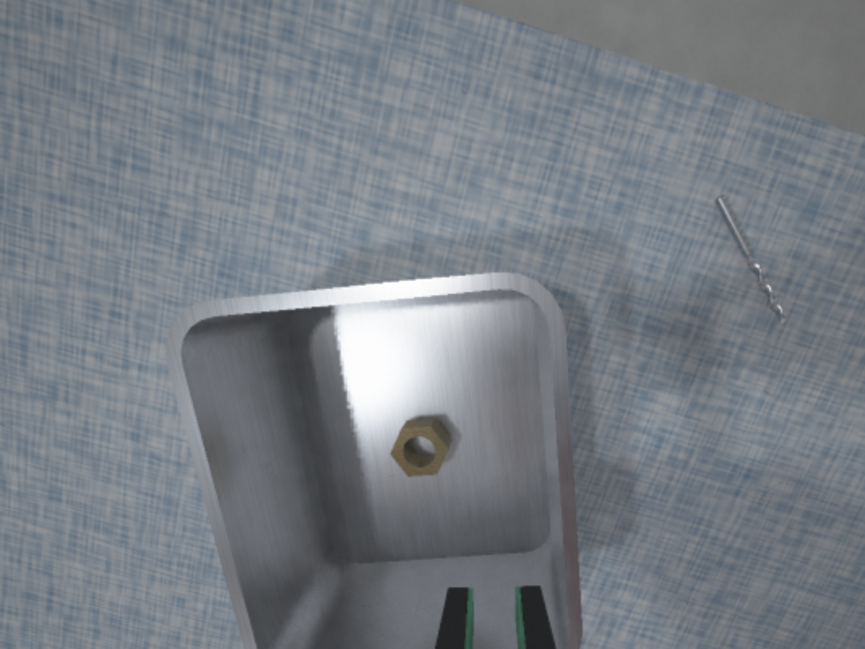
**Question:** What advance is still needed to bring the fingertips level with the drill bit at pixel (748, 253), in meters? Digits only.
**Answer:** 0.121

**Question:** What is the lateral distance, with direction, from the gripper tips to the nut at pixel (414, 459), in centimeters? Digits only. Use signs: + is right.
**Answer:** -4.0

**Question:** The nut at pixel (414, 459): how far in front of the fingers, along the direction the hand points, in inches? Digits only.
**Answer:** 4.8

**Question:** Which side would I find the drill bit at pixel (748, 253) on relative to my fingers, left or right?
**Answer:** right

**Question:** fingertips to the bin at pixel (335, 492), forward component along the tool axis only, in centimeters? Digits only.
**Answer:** 13.0

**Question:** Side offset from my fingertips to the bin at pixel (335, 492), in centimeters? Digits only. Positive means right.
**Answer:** -8.5

